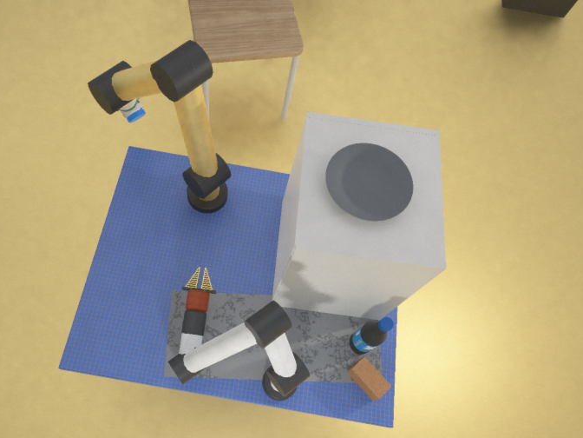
nearer item, the box seen at 369,379 vs the plate seen at 369,182: The plate
the spot at 329,150 depth value: 107 cm
lens-to-spot at 337,298 distance: 124 cm
estimated 3D distance, the box seen at 369,379 to the plate seen at 369,182: 52 cm
the bottle seen at 370,335 camera depth: 120 cm
the spot at 366,346 camera distance: 125 cm
Euclidean distance the bottle seen at 370,335 to the spot at 337,298: 12 cm
est. distance the spot at 216,23 to the spot at 212,206: 98 cm
